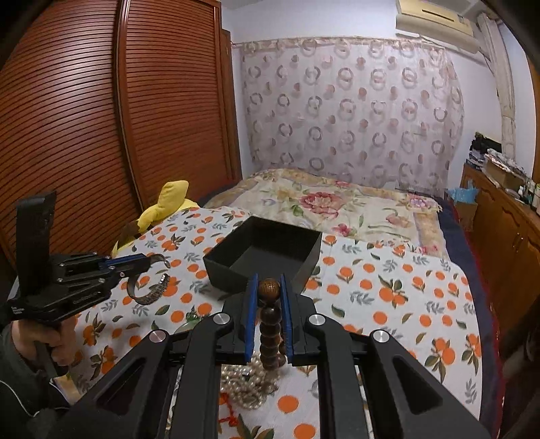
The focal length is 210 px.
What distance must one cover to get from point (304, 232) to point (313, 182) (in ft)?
3.780

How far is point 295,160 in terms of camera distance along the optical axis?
2160 mm

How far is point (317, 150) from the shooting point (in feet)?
6.564

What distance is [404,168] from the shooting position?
65.73 inches

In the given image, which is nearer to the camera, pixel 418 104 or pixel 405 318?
pixel 405 318

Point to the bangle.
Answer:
(152, 294)

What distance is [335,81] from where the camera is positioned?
5.080 feet

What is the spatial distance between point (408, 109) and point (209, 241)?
2046 mm

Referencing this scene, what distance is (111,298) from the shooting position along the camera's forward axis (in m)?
0.273

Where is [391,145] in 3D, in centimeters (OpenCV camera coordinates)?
(118.0, -79.6, 162.9)

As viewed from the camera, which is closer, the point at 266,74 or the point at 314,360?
the point at 314,360

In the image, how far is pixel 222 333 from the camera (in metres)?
0.073

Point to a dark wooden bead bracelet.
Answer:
(270, 324)

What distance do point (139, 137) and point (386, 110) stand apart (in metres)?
1.964

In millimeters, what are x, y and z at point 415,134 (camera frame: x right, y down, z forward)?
(1385, -878, 1445)

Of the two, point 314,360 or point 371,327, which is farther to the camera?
point 371,327

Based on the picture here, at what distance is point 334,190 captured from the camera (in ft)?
4.215

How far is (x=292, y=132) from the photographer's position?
6.594 ft

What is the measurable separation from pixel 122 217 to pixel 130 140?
1.153 feet

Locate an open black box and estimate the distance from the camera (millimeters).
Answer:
[263, 257], 352 millimeters
